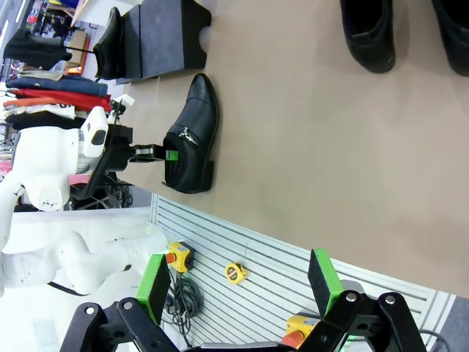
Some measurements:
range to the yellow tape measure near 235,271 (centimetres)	70.7
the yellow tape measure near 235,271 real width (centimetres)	5.9
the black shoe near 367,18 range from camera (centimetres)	32.2
